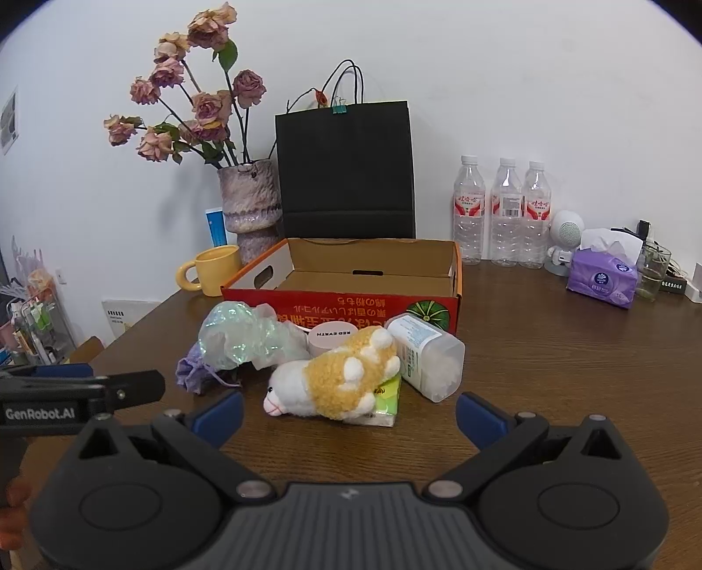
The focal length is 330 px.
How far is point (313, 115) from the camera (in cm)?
52.0
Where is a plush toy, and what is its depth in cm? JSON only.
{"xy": [334, 384], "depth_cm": 25.9}
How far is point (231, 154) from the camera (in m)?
0.574
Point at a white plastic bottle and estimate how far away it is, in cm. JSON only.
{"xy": [469, 187], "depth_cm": 58.1}
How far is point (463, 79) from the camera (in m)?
0.509
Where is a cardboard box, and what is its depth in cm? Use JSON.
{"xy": [313, 282], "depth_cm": 61.6}
